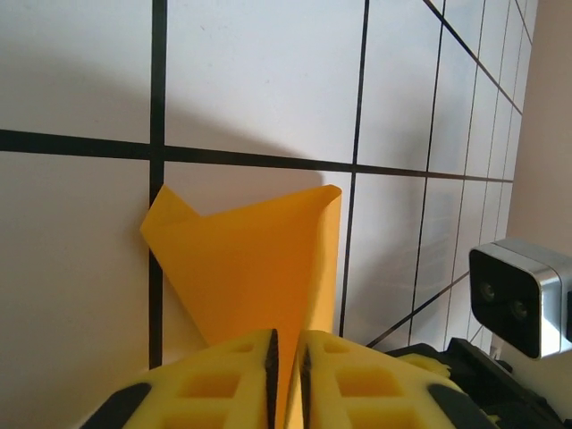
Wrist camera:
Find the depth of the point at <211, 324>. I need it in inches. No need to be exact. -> The point at <211, 324> sits about 4 inches away.
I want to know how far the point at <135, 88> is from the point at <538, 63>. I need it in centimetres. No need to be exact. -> Approximately 68 centimetres.
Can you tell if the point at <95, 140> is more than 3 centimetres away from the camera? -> Yep.
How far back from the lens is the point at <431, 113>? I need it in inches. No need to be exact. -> The camera is 9 inches from the point at <431, 113>.
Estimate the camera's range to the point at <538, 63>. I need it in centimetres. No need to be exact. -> 55 centimetres.
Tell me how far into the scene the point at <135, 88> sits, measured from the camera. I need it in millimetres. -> I'd say 82 millimetres.
